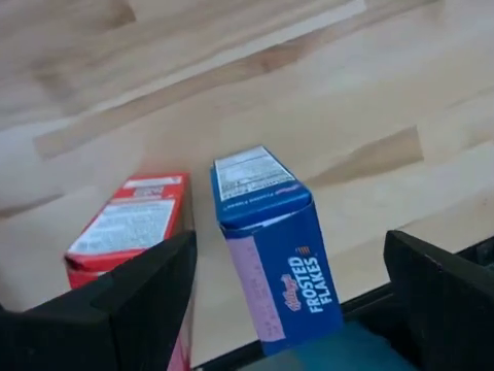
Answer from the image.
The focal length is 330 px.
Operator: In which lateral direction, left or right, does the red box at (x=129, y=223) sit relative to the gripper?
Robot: left
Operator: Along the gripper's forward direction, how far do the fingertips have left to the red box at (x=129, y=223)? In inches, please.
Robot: 1.9
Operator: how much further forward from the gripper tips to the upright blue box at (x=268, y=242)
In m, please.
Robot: 0.024
